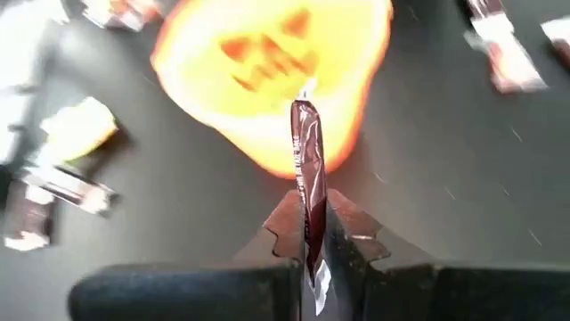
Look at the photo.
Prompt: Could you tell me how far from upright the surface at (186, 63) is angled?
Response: Approximately 6 degrees

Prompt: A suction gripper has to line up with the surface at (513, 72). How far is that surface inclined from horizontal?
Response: Approximately 15 degrees

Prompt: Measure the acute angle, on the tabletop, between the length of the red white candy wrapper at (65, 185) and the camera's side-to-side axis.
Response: Approximately 22 degrees

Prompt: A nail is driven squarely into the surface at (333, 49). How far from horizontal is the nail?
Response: Approximately 10 degrees

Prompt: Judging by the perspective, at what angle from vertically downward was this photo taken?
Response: Approximately 29 degrees

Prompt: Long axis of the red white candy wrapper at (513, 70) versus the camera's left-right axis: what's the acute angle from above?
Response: Approximately 82 degrees

